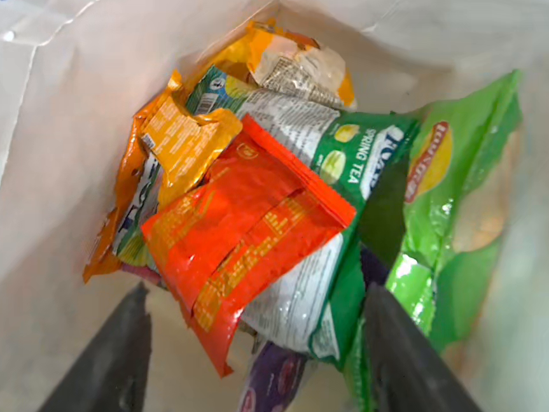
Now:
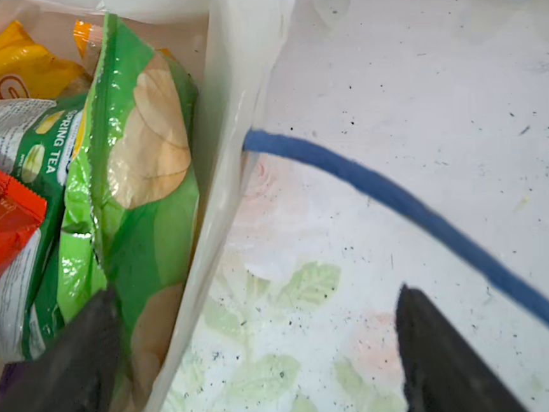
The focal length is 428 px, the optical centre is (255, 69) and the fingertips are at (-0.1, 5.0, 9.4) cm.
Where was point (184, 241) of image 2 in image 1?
[476, 299]
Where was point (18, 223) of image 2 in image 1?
[324, 221]
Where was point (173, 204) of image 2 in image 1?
[476, 258]
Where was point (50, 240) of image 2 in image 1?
[348, 248]
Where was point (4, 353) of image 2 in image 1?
[287, 338]
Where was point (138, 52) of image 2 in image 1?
[514, 113]
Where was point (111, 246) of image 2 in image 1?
[432, 281]
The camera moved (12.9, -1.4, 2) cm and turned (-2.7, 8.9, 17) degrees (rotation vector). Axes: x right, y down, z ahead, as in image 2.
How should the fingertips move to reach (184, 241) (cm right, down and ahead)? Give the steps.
Same point in image 1: (476, 299)
Lens distortion: small
Corrected for the turn = (476, 299) rotated by (2.7, -8.9, -17) degrees = (443, 201)
Parallax in x = 443 - 184 = 259 px
Pixels from centre = 443 - 255 = 188 px
Depth = (focal length · move right - pixels from centre · move ahead) / parallax = (428 · 12.9 - 188 · 2) / 259 = (5521.2 - 376) / 259 = 5145.2 / 259 = 19.9 cm
Right of the camera ≈ -3.3 cm
Down from the camera ≈ 7.4 cm
From the fingertips = (right, down, depth) - fingertips = (-3.3, 7.4, 19.9) - (-0.1, 5.0, 9.4) = (-3.2, 2.4, 10.5) cm
Would the fingertips close on that exact spot? no
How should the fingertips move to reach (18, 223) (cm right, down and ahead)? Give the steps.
Same point in image 1: (324, 221)
Lens distortion: small
Corrected for the turn = (324, 221) rotated by (2.7, -8.9, -17) degrees = (294, 180)
Parallax in x = 294 - 18 = 276 px
Pixels from centre = 294 - 255 = 39 px
Depth = (focal length · move right - pixels from centre · move ahead) / parallax = (428 · 12.9 - 39 · 2) / 276 = (5521.2 - 78) / 276 = 5443.2 / 276 = 19.7 cm
Right of the camera ≈ -10.9 cm
Down from the camera ≈ 6.6 cm
From the fingertips = (right, down, depth) - fingertips = (-10.9, 6.6, 19.7) - (-0.1, 5.0, 9.4) = (-10.8, 1.6, 10.3) cm
Would the fingertips close on that exact spot? no
